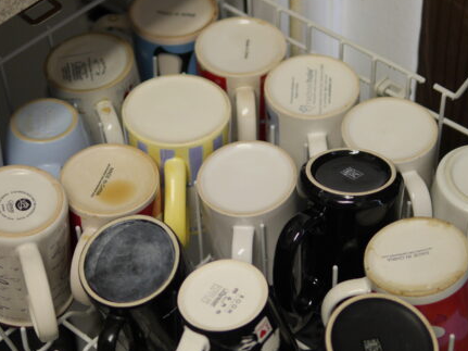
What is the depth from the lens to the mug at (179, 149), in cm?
105.0
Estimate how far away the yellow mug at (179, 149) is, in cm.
105.0
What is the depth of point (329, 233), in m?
0.946
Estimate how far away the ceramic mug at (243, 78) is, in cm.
111.8
